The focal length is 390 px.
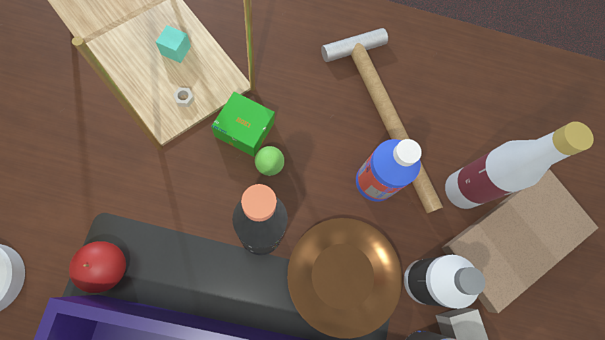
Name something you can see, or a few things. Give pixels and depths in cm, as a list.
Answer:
- box [522, 239]: 56.1 cm
- nut [183, 92]: 58.9 cm
- bottle [443, 281]: 45.2 cm
- plate [344, 278]: 54.3 cm

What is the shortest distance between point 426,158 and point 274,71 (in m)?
0.282

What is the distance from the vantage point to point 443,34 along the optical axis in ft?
2.236

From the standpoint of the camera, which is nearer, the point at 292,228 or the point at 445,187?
the point at 292,228

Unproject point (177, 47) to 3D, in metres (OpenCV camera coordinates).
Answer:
(-0.188, -0.184, 0.579)

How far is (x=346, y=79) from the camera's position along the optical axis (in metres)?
0.637

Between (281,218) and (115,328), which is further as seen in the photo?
(115,328)

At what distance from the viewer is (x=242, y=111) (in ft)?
1.836

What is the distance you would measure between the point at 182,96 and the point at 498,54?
546 millimetres

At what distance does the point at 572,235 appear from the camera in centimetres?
57.0

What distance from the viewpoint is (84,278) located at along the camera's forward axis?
46.3cm

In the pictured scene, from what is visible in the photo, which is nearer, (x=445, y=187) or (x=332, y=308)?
(x=332, y=308)

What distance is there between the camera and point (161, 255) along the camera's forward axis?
0.532 meters

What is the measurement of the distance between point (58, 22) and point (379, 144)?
21.58 inches

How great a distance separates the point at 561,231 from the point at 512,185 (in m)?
0.182

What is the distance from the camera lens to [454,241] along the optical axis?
0.552 meters

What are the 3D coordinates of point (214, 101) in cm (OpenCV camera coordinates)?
(-13.6, -10.6, 59.7)

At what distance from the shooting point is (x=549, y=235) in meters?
0.566
